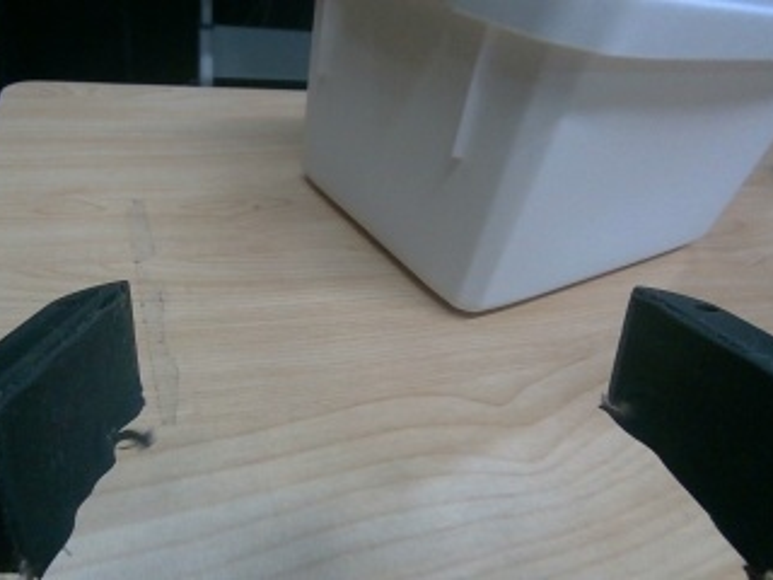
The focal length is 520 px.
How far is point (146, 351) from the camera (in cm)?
19.5
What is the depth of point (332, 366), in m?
0.203
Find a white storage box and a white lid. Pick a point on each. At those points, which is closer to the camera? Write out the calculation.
White storage box: pixel (544, 131), depth ~ 18.0 cm
White lid: pixel (641, 30), depth ~ 15.3 cm
Comparison: 15.3 < 18.0
Closer to the camera: white lid
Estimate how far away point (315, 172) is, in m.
0.303
